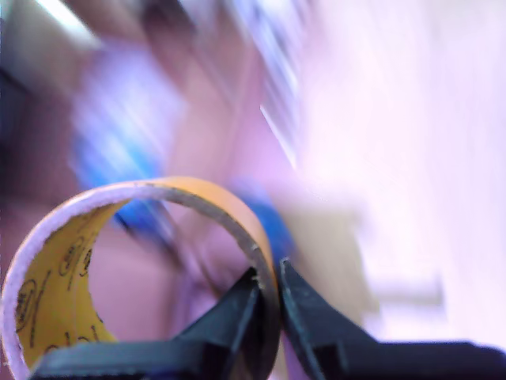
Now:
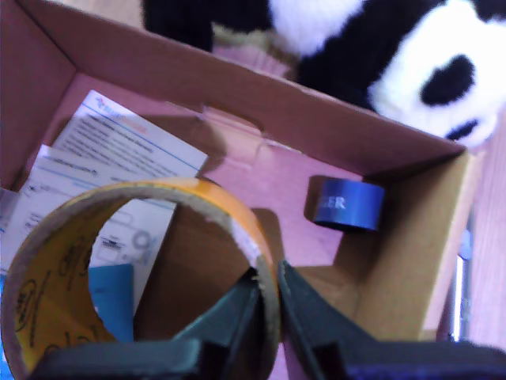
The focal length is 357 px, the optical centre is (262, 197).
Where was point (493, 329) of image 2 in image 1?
[326, 130]
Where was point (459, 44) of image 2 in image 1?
out of view
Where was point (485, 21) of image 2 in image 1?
out of view
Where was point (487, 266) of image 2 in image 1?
[322, 101]
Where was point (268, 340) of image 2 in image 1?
on the gripper
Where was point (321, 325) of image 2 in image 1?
on the gripper
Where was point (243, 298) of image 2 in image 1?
on the gripper
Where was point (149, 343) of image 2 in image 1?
on the gripper
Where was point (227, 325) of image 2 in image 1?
on the gripper
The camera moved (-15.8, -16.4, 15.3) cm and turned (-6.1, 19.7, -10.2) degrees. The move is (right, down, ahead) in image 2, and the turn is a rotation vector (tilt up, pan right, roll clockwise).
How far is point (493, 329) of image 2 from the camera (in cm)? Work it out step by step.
Match in image 1: (326, 130)
Lens distortion: small
Corrected for the turn = (326, 130) rotated by (6.1, -19.7, 10.2) degrees = (217, 92)
Shift in x = 217 - 493 = -276 px
Pixels from centre = 217 - 262 = -45 px
Depth = (focal length * move right - pixels from centre * move ahead) / shift = (357 * (-15.8) - (-45) * 15.3) / (-276) = (-5640.6 - (-688.5)) / (-276) = -4952.1 / (-276) = 17.9 cm
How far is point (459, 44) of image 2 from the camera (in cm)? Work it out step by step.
Match in image 1: out of view, so can't triangulate
Depth by eye: about 14.9 cm
